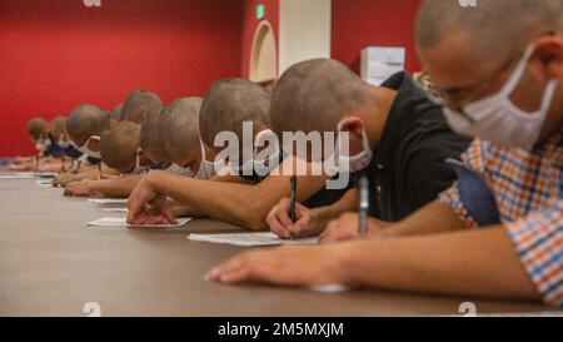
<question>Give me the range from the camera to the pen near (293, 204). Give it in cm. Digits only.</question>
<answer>213.8</answer>
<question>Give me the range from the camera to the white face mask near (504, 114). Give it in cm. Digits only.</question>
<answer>149.6</answer>
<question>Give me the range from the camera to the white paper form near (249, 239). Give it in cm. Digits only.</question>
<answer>208.5</answer>
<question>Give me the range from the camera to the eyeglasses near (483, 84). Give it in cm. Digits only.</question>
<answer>148.4</answer>
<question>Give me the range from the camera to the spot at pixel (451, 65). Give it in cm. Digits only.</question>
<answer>148.8</answer>
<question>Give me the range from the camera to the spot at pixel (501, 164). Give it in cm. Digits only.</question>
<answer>165.3</answer>
